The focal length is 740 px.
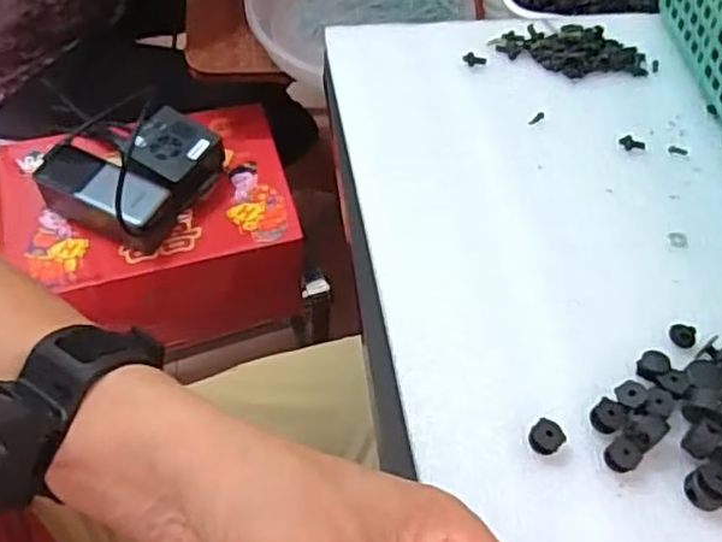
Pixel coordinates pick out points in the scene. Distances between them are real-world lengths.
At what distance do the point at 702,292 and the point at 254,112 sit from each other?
594mm

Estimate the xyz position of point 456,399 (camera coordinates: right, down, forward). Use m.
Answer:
(0.043, 0.057, 0.332)

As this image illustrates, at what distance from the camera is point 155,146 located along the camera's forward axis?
29.92 inches

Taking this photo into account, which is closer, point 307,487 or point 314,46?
point 307,487

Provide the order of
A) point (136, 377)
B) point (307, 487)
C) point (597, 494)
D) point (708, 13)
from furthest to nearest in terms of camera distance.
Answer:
point (708, 13) → point (597, 494) → point (136, 377) → point (307, 487)

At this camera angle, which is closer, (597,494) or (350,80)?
(597,494)

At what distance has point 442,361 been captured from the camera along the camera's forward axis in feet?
1.127

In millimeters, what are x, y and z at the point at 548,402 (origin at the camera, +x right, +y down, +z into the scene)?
(84, 59, 332)

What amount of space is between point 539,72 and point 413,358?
21.9cm

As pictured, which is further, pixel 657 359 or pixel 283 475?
pixel 657 359

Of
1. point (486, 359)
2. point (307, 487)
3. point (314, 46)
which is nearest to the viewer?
point (307, 487)

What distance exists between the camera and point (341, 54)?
0.461 metres

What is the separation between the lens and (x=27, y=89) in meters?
0.927

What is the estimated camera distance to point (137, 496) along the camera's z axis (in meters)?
0.257

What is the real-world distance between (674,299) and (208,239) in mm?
495

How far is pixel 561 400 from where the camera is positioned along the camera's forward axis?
33.2 centimetres

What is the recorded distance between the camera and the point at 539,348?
0.349 metres

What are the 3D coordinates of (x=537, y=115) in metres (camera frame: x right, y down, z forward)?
(0.104, -0.092, 0.437)

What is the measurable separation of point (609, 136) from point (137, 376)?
298 mm

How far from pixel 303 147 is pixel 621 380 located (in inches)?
29.44

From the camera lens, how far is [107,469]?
0.263 m

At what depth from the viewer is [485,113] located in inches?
17.21

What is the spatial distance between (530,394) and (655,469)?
60mm
